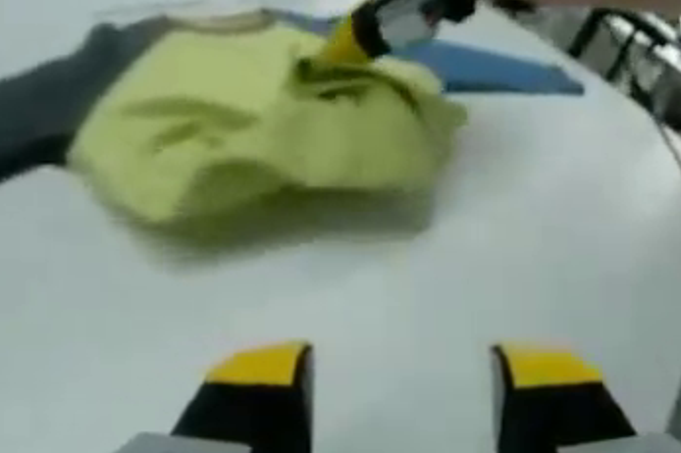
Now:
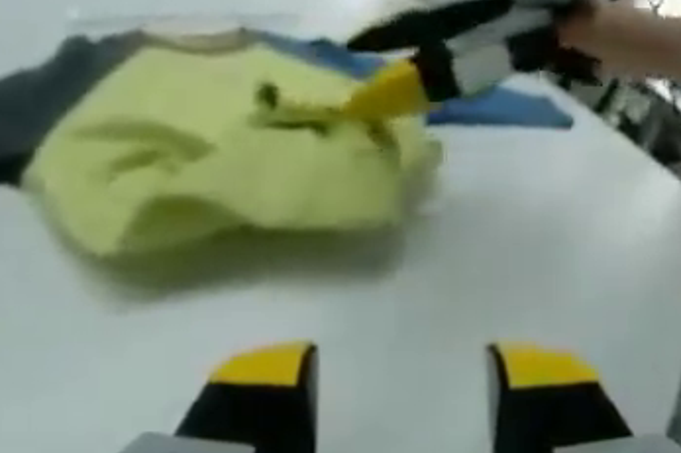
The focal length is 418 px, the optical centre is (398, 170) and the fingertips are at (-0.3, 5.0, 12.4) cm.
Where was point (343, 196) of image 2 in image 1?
[382, 157]
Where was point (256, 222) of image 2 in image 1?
[305, 182]
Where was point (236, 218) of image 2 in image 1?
[285, 180]
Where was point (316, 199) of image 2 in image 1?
[358, 160]
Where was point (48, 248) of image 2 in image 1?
[102, 220]
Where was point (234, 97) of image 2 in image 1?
[266, 70]
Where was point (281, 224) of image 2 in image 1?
[328, 184]
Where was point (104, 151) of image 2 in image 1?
[147, 127]
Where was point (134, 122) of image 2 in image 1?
[171, 99]
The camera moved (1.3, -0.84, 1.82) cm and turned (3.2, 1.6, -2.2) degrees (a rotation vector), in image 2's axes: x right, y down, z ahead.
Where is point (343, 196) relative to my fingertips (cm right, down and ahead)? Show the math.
Same point in image 1: (382, 157)
Lens distortion: small
Corrected for the turn = (382, 157) rotated by (-3.2, -1.6, 2.2) degrees = (370, 180)
Parallax in x = 370 − 343 = 27 px
Pixels from centre = 370 − 398 = -28 px
Depth = (focal length × move right − pixels from centre × move ahead) ÷ parallax = (418 × 1.3 − (-28) × 1.82) ÷ 27 = (543.4 − (-50.96)) ÷ 27 = 594.36 ÷ 27 = 22.0 cm
Right of the camera = (x − centre x) × depth ÷ focal length = (343 − 398) × 22.0 ÷ 418 = -2.9 cm
Down from the camera = (y − centre y) × depth ÷ focal length = (196 − 170) × 22.0 ÷ 418 = 1.4 cm
Offset = (right, down, depth) − fingertips = (-2.9, 1.4, 22.0) − (-0.3, 5.0, 12.4) = (-2.6, -3.6, 9.6) cm
Would closing now pinch that exact spot? no
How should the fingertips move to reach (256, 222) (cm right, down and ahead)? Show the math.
Same point in image 1: (305, 182)
Lens distortion: too large to triangulate
Depth by eye ≈ 18.7 cm
Right of the camera ≈ -6.7 cm
Down from the camera ≈ 2.4 cm
Offset = (right, down, depth) − fingertips = (-6.7, 2.4, 18.7) − (-0.3, 5.0, 12.4) = (-6.4, -2.6, 6.3) cm
Would closing now pinch that exact spot? no
